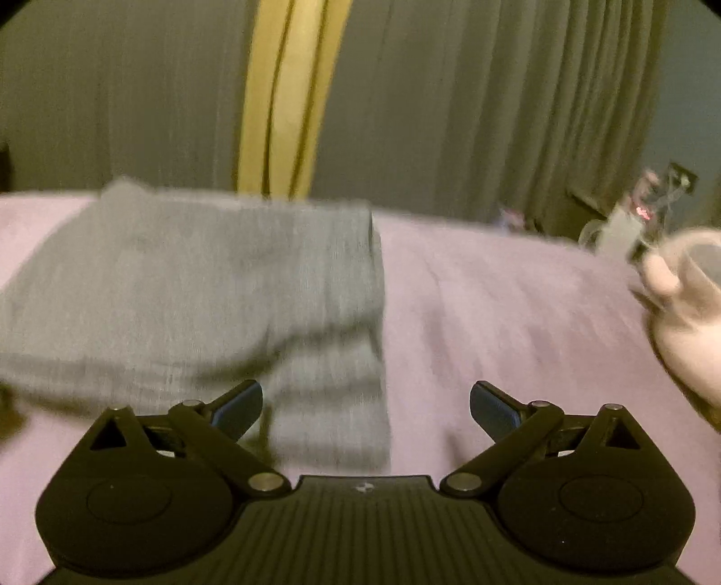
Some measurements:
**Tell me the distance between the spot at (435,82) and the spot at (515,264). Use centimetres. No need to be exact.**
It's about 85 centimetres.

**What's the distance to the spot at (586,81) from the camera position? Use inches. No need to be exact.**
Estimated at 33 inches.

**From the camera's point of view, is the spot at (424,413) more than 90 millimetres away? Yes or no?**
Yes.

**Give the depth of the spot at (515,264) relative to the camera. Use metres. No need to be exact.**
Looks like 0.41 metres.

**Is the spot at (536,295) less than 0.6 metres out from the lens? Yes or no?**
Yes.

